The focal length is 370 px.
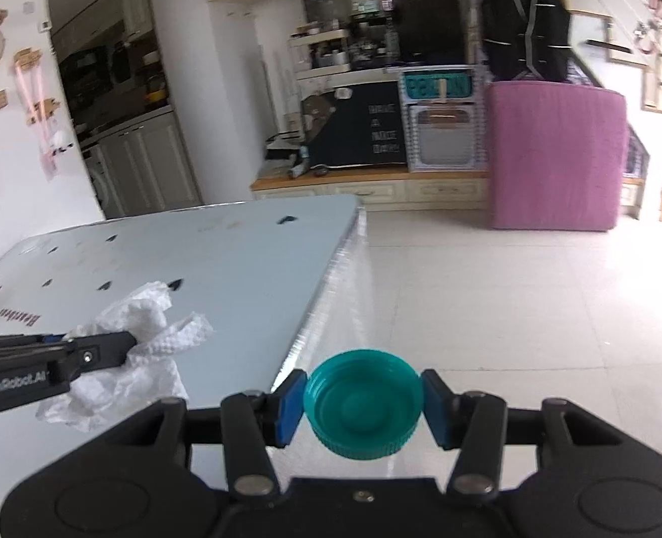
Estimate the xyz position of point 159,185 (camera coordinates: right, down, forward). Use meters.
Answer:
(-1.322, -0.645, 2.608)

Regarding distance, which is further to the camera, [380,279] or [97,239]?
[380,279]

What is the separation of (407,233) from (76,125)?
11.233 feet

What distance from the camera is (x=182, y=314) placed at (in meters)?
0.409

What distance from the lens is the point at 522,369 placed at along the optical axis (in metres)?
1.106

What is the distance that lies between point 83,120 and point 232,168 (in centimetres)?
215.9

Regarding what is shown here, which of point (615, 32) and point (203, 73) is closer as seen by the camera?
point (615, 32)

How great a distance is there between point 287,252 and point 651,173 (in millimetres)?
2202

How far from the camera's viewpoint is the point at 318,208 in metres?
0.576

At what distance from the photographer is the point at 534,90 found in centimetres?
140.6

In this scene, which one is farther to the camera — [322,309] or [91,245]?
[91,245]

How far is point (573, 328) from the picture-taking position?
3.892ft

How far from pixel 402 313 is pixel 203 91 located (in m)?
1.795

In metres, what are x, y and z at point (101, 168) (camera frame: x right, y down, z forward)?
(-1.953, -0.854, 2.645)

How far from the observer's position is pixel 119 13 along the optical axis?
1906 millimetres

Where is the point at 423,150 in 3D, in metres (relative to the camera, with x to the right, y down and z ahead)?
(0.499, -0.654, 1.935)

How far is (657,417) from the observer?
2.528 feet

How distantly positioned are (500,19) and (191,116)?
1.899 meters

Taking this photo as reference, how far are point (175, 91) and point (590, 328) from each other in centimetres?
263.5

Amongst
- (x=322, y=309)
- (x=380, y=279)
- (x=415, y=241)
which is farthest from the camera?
(x=415, y=241)

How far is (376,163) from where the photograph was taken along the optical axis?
2.132m

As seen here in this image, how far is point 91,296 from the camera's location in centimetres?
50.4

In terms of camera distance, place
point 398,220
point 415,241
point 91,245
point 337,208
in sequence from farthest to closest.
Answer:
point 398,220
point 415,241
point 91,245
point 337,208
